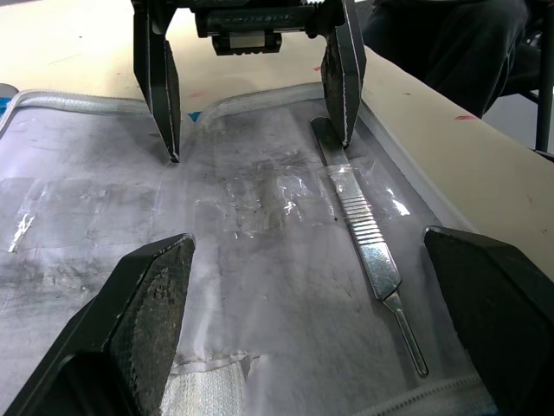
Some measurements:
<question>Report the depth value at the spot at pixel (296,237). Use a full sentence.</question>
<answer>The spot at pixel (296,237) appears at a camera distance of 11.0 cm.</answer>
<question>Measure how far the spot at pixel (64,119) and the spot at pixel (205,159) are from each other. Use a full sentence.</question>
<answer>The distance from the spot at pixel (64,119) to the spot at pixel (205,159) is 8.3 cm.</answer>
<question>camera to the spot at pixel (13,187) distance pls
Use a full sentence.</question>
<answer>Measured from the camera, the spot at pixel (13,187) is 12.7 cm away.</answer>
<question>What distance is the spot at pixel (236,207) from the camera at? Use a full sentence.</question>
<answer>The camera's distance to the spot at pixel (236,207) comes out to 12.2 cm.</answer>
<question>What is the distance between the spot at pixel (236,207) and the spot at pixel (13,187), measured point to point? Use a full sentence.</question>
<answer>The spot at pixel (236,207) and the spot at pixel (13,187) sit about 8.6 cm from each other.</answer>
